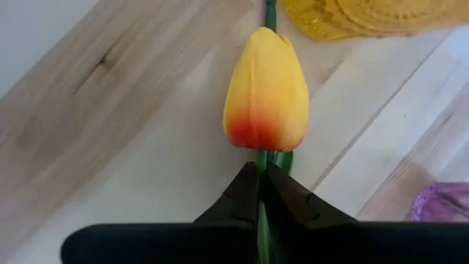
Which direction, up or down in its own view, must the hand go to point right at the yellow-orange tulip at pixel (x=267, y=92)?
up

